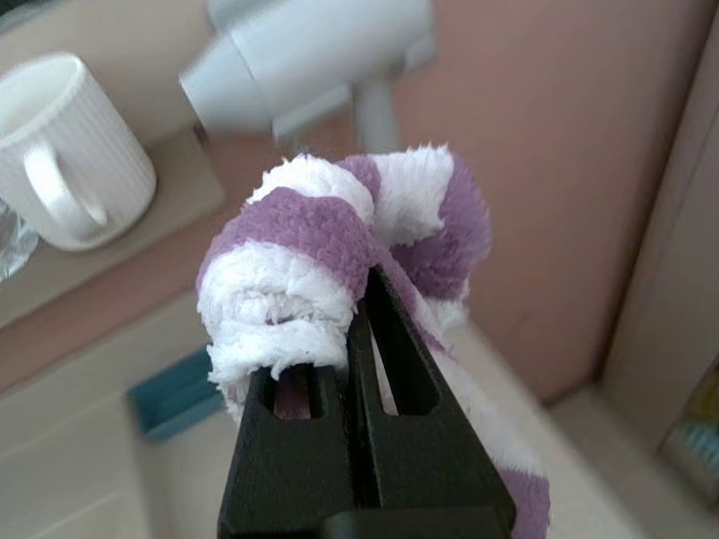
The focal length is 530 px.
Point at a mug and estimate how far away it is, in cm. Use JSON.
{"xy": [41, 137], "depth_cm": 28.1}
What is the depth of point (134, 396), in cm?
59.6
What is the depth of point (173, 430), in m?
0.61
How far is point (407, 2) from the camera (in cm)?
32.8
